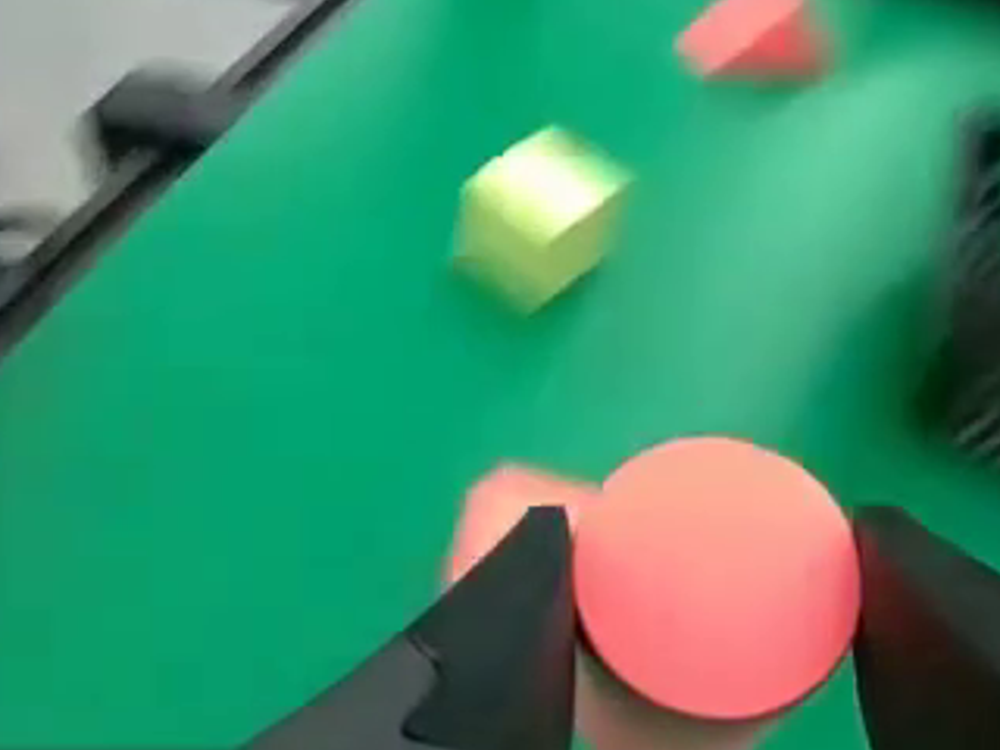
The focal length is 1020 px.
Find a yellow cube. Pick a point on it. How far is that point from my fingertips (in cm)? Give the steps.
Where the fingertips would meet: at (708, 550), depth ~ 10.9 cm
Yellow cube: at (535, 217), depth ~ 26.5 cm
Ahead = object depth - fingertip depth = 26.5 - 10.9 = 15.6 cm
Right of the fingertips ~ -3.0 cm
Down from the fingertips ~ -6.1 cm
Straight-line distance = sqrt(ahead**2 + right**2 + down**2) = sqrt(15.6**2 + (-3.0)**2 + (-6.1)**2) = 17.0 cm
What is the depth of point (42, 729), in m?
0.182
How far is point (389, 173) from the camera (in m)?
0.311
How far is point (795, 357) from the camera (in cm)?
29.9
